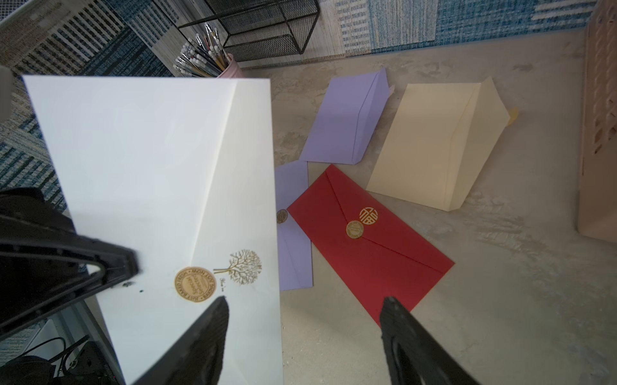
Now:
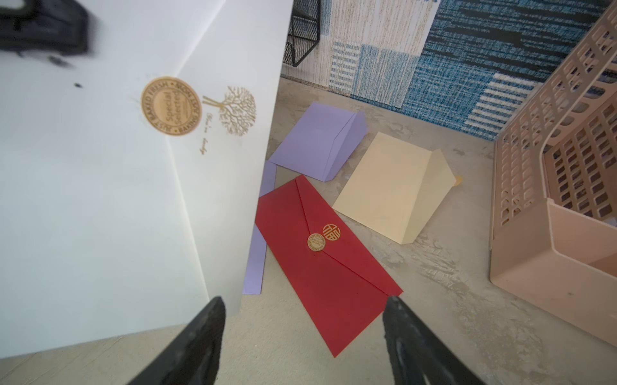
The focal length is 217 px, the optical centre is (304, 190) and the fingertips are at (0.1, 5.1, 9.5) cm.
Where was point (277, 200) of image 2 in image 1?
[313, 196]
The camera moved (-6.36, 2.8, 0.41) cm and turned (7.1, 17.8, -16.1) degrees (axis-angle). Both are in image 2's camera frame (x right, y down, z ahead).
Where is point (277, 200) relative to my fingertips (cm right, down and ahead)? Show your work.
In image 1: (313, 196)
Lens distortion: small
Corrected for the turn = (313, 196) rotated by (-7.1, -17.8, 16.1) degrees = (239, 216)
Disparity in x = 239 − 277 = -38 px
Pixels from centre = 239 − 304 = -65 px
Depth = (focal length × move right − pixels from centre × move ahead) ÷ disparity = (217 × (-6.36) − (-65) × 0.41) ÷ (-38) = (-1380.12 − (-26.65)) ÷ (-38) = -1353.47 ÷ (-38) = 35.6 cm
Right of the camera ≈ -4.4 cm
Down from the camera ≈ 1.4 cm
Offset = (right, down, depth) − fingertips = (-4.4, 1.4, 35.6) − (0.1, 5.1, 9.5) = (-4.5, -3.7, 26.1) cm
Between the fingers? no
